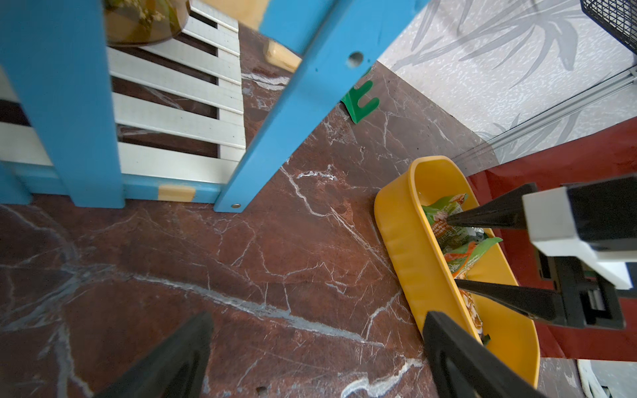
The spot at pixel (479, 315) is more remote from the camera than the spot at pixel (255, 248) by 141 mm.
The 3D distance between the spot at pixel (524, 144) and the spot at pixel (399, 197) comes to 892 mm.
From the spot at pixel (479, 315) to the spot at pixel (255, 248) it is 332 mm.
Between the spot at pixel (559, 156) and the spot at pixel (287, 248), the distance is 446 mm.
The spot at pixel (300, 308) sits 177 mm from the camera.
